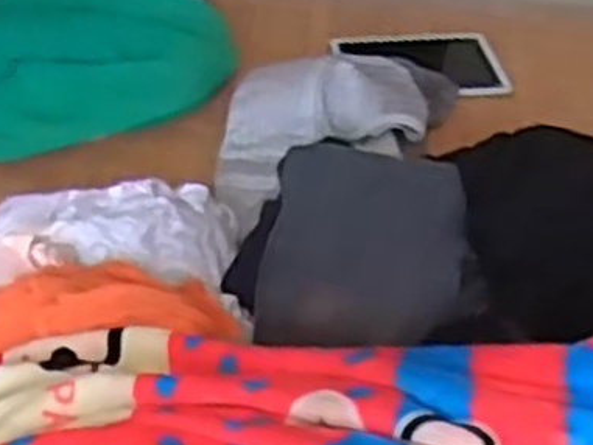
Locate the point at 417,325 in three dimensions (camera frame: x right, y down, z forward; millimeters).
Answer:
(113, 99, 1074)

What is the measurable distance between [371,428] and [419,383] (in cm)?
5.5

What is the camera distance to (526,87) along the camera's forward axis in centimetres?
170.8

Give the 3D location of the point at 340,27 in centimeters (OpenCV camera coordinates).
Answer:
(6.1, -29.6, 172.7)

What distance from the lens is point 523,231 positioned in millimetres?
1070

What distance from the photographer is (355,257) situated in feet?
3.623

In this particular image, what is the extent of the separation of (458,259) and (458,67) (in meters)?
0.687

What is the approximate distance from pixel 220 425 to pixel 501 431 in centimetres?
19.0

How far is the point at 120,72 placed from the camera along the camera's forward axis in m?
1.420

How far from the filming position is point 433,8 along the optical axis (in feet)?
6.058

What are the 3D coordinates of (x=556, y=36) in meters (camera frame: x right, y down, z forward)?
(0.405, -0.294, 1.876)

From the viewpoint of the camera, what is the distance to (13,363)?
100.6 cm

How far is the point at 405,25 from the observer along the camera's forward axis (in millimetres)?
1779

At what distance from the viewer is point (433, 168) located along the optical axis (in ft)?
3.578

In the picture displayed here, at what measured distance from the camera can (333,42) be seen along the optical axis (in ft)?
5.542
